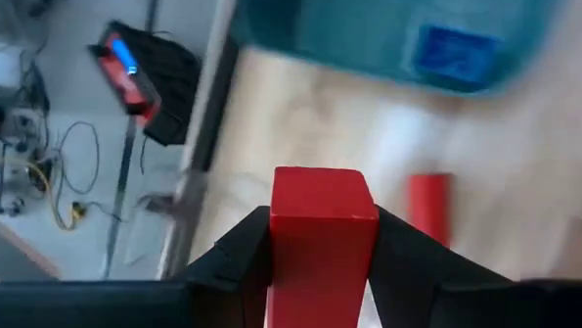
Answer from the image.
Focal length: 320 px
* **the red block at (322, 244) or the spot at (451, 105) farther away:** The spot at (451, 105)
* **distance camera to the blue block at (450, 54):** 23.4 cm
* **depth to the teal bin at (383, 31):** 27.6 cm
* **farther from viewpoint the spot at (90, 139) vs the spot at (254, 200):** The spot at (90, 139)
* **depth of the spot at (105, 46):** 122.7 cm
* **distance from camera to the spot at (244, 32):** 25.3 cm
* **the spot at (64, 122) distance from lens:** 220.6 cm
